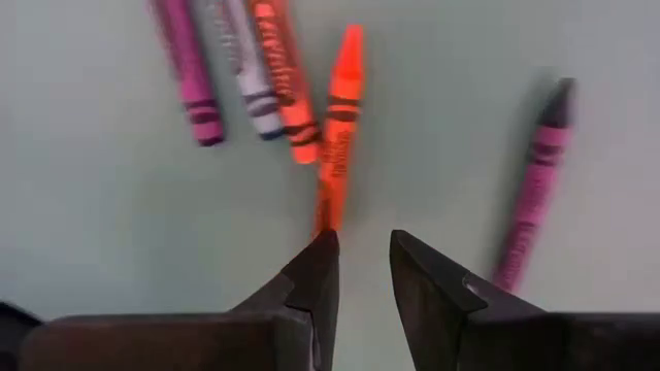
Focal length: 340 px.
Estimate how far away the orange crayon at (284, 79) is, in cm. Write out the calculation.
Physical span ~ 1.1 cm
Opposite edges: (272, 83), (303, 75)
Span in pixels = sqrt((303 - 272)**2 + (83 - 75)**2) = 32 px
Distance from the camera = focal length * physical span / span in pixels = 340 * 1.1 / 32 = 11.7 cm
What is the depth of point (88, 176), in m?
0.13
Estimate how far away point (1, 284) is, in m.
0.14
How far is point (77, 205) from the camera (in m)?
0.13
